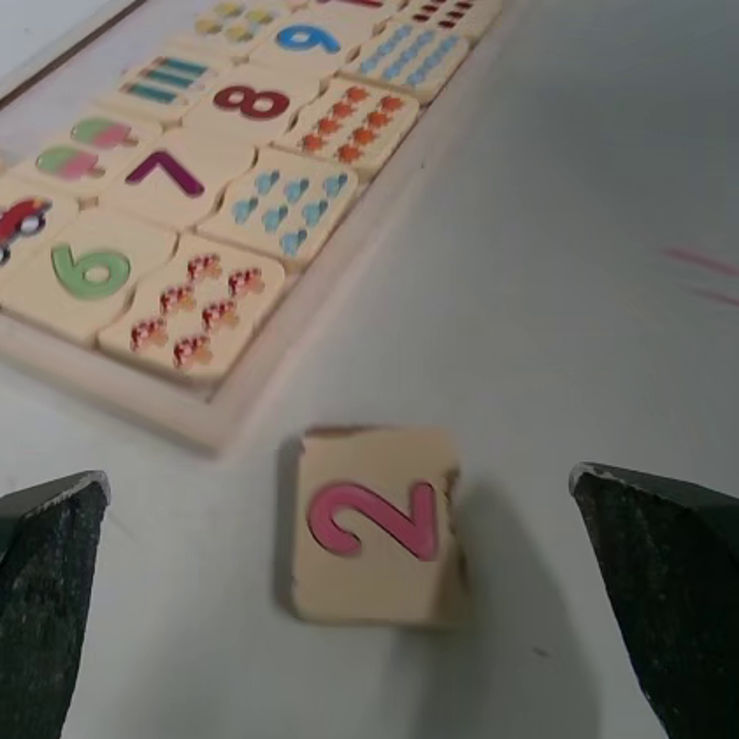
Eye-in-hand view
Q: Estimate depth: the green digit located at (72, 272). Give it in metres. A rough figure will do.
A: Approximately 0.15 m.
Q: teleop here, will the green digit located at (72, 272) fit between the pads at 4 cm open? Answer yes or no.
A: Yes.
